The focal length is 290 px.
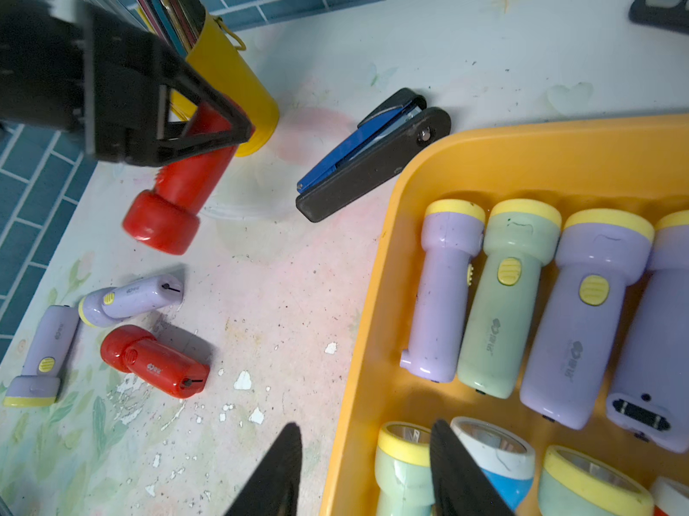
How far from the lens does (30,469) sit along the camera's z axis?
1.264 ft

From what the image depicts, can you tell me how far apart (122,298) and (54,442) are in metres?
0.212

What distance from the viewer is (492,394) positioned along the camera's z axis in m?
0.175

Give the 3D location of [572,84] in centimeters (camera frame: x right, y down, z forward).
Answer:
(20.5, -14.5, 25.6)

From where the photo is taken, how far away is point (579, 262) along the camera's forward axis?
0.575 ft

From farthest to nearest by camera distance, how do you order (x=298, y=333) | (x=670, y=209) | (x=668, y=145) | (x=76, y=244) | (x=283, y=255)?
(x=76, y=244) > (x=283, y=255) > (x=298, y=333) > (x=670, y=209) > (x=668, y=145)

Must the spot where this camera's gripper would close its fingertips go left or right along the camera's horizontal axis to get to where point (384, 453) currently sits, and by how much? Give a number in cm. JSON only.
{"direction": "right", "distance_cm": 2.1}

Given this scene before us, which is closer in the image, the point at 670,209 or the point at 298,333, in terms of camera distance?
the point at 670,209

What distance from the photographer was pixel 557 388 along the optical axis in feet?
0.525

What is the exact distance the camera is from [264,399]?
0.280 meters

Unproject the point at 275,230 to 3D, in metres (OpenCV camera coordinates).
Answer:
(-0.079, -0.029, 0.344)

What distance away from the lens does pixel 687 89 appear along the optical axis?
0.218m

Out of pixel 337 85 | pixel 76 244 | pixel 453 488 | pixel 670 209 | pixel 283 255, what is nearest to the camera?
pixel 453 488

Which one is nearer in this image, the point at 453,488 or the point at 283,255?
the point at 453,488

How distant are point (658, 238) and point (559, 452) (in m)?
0.132

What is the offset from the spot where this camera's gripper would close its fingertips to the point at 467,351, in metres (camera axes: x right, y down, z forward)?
(0.078, 0.005, 0.096)

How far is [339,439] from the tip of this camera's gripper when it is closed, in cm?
8.9

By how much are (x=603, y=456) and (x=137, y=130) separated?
0.332 metres

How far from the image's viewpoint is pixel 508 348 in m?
0.177

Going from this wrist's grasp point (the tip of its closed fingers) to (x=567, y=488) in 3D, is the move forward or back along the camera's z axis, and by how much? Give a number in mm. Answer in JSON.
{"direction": "forward", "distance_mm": 47}

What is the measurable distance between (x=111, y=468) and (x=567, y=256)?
0.485 meters

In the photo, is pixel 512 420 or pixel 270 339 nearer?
pixel 512 420

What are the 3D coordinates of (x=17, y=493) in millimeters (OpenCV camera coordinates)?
(-418, 282, 382)

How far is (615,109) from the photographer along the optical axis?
23.5 cm

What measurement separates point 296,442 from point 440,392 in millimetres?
164

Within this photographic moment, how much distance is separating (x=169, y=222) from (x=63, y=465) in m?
0.373

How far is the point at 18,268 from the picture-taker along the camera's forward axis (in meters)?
0.543
